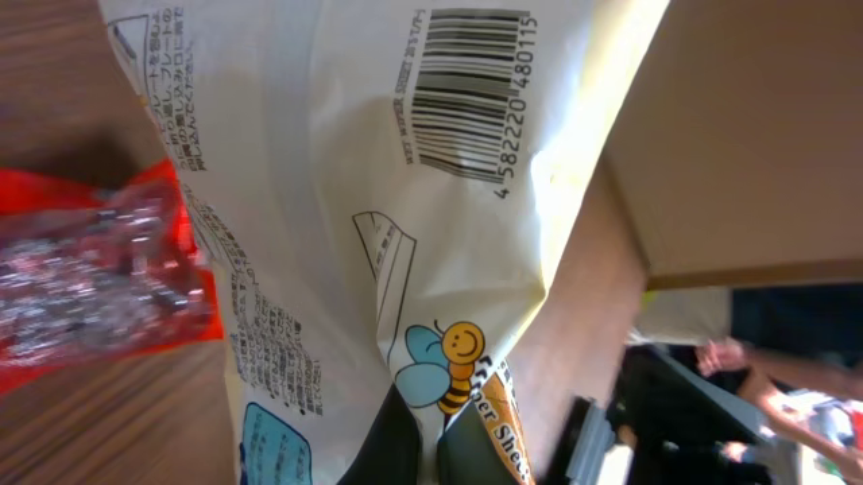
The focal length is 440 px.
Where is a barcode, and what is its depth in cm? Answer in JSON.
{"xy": [463, 89], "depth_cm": 6.7}
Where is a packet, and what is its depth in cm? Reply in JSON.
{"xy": [384, 127], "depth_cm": 7.4}
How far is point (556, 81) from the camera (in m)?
0.064
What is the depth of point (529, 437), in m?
0.433
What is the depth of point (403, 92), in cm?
7.2
